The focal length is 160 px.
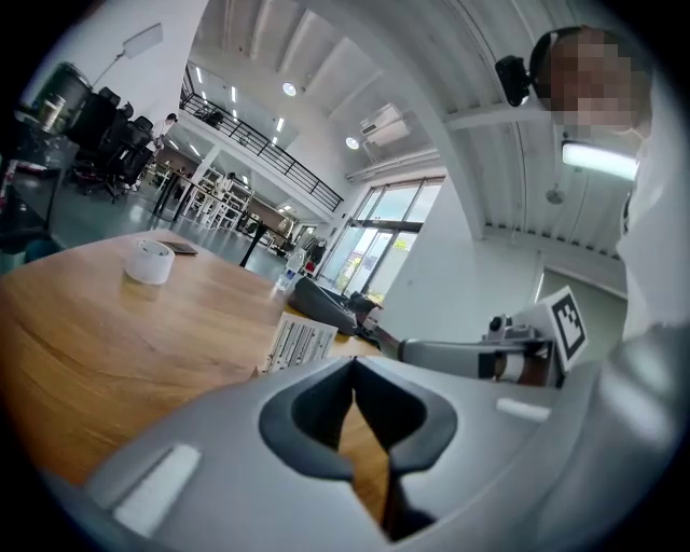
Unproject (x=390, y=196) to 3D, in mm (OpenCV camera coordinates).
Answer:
(1356, -2545, 4872)

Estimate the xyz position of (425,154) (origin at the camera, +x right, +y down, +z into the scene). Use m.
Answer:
(2.010, -3.181, 3.468)

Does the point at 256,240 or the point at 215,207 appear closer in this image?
the point at 256,240

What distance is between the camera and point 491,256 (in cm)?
204.3

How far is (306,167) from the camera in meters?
5.140

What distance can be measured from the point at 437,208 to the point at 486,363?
3.813 m

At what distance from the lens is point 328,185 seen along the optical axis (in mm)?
5820

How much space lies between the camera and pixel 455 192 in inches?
113.23

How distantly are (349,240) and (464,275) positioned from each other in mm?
3682

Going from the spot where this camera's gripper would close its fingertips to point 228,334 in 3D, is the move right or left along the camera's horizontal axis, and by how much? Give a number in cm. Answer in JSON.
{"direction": "left", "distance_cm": 24.7}

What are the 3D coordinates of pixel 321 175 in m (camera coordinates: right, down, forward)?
(-1.021, -3.792, 5.537)

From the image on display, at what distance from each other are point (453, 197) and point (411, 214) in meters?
1.236

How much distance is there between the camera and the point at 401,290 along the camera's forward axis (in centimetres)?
298.7

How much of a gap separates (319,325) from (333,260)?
5060 mm

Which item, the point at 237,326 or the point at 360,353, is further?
the point at 360,353

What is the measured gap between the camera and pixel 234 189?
4.589 metres

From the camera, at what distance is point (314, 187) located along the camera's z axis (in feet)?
18.345

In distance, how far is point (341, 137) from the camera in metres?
4.782

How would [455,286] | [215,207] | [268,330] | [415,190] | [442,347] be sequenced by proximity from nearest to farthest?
1. [442,347]
2. [268,330]
3. [455,286]
4. [215,207]
5. [415,190]

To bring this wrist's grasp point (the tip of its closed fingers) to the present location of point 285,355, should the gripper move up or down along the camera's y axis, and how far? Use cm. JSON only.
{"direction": "down", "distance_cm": 5.1}

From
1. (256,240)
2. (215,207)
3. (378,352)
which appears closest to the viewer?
(378,352)

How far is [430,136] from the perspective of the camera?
123.9cm

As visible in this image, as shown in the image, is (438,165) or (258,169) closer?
(438,165)

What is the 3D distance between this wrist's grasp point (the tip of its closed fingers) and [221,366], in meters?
0.238

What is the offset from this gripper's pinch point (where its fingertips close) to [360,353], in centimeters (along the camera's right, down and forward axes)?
(3.6, 23.6, 45.9)

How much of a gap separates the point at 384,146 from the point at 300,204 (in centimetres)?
355.3

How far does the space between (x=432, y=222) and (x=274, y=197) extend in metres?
5.611
